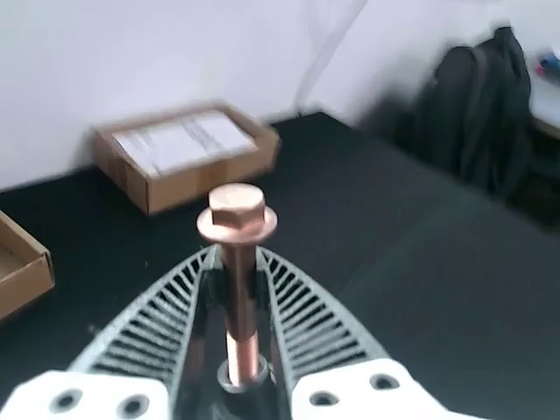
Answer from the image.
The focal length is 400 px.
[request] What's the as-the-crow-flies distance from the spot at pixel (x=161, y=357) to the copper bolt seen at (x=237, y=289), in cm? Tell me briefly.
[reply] The distance is about 3.9 cm.
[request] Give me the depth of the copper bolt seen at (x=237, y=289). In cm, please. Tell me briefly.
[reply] The camera is 12.2 cm from the copper bolt seen at (x=237, y=289).
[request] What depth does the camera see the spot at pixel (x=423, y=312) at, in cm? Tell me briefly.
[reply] Roughly 33.4 cm.
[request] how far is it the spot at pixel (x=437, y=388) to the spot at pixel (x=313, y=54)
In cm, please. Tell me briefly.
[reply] Roughly 49.3 cm in a straight line.
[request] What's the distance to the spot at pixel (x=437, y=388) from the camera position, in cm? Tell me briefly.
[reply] Approximately 29.0 cm.
